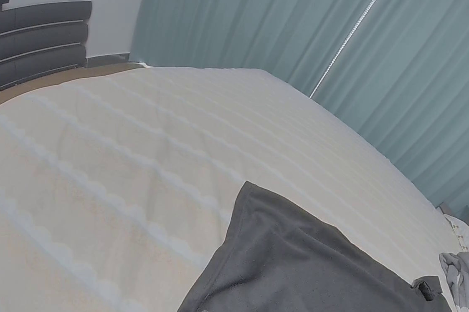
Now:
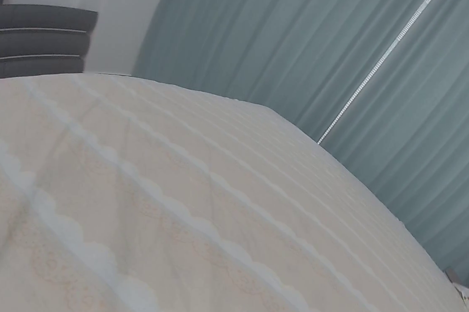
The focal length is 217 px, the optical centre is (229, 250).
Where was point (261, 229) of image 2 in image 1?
[259, 148]
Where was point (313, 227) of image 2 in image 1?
[290, 149]
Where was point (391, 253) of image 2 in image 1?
[357, 171]
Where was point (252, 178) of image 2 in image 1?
[253, 126]
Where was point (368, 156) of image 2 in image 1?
[357, 103]
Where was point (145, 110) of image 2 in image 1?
[185, 92]
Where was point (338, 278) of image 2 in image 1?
[303, 171]
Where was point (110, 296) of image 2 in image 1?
[209, 162]
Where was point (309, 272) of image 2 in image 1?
[284, 166]
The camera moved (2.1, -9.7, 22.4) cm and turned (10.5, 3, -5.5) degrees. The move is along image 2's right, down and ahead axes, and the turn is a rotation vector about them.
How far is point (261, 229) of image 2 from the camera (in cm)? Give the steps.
Match in image 1: (259, 148)
Lens distortion: too large to triangulate
Depth ≈ 19.7 cm
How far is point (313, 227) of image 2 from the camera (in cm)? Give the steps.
Match in image 1: (290, 149)
Lens distortion: too large to triangulate
Depth ≈ 25.8 cm
